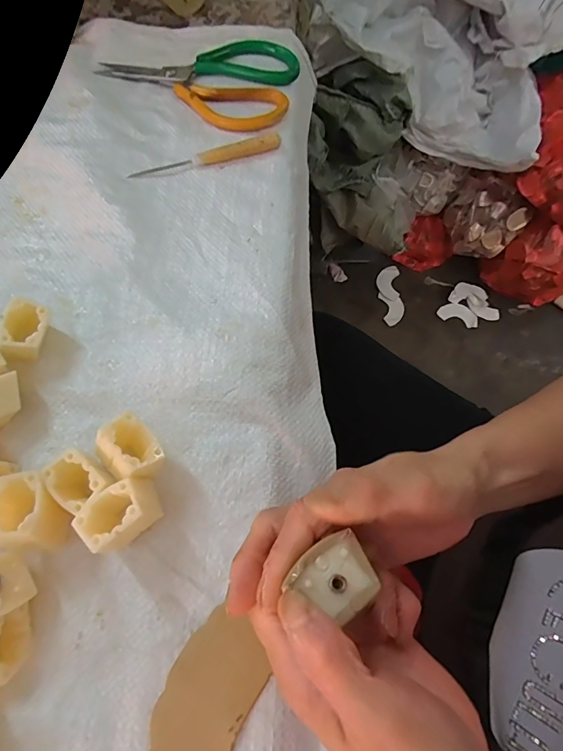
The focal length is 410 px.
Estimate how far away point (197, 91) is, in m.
0.39
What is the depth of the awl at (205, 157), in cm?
35.6
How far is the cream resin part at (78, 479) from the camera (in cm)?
24.3
